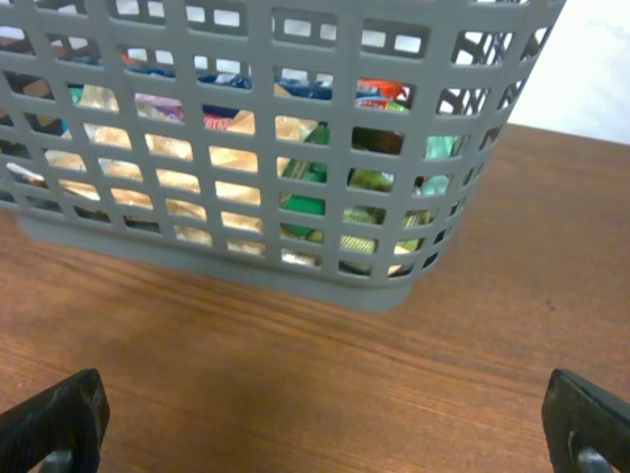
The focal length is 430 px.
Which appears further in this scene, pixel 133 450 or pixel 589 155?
pixel 589 155

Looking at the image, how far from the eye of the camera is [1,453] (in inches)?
2.63

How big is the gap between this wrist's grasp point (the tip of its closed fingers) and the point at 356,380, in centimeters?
17.8

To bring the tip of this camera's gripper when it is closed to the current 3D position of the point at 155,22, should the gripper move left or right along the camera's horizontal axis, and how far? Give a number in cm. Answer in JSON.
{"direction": "left", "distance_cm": 7.2}

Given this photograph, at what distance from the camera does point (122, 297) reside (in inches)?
11.97

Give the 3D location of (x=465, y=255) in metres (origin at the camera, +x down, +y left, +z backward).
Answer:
(0.016, -0.127, -0.356)

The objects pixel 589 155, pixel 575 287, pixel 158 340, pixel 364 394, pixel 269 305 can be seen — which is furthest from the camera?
pixel 589 155

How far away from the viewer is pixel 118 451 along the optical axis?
226 mm

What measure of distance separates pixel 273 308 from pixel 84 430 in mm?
217

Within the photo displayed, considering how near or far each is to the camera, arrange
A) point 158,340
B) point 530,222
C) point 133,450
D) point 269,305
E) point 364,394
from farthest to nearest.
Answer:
point 530,222 → point 269,305 → point 158,340 → point 364,394 → point 133,450

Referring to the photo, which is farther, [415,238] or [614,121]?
[614,121]

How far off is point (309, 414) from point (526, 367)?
0.148 meters

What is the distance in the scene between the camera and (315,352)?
0.910 ft

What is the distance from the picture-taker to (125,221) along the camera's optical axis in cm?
28.9

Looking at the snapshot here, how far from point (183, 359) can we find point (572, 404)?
0.766 feet

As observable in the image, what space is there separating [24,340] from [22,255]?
8.6 centimetres

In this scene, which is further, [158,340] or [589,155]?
[589,155]

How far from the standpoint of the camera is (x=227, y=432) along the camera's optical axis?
23.5 cm

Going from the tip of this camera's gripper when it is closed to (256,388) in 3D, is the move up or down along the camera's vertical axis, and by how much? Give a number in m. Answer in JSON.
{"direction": "down", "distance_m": 0.056}

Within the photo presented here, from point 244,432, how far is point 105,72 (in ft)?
0.649

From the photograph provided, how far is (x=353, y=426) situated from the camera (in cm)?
24.1

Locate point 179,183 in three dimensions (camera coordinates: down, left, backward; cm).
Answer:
(-3.1, 8.0, -25.4)

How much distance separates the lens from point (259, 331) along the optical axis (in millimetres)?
287

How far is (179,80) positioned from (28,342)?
0.198m

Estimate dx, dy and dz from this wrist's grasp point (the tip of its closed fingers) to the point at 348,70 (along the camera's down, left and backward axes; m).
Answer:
(-0.102, -0.011, -0.078)

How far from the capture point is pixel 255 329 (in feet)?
0.948

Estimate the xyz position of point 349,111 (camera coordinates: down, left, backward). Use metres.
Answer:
(-0.055, -0.016, -0.186)
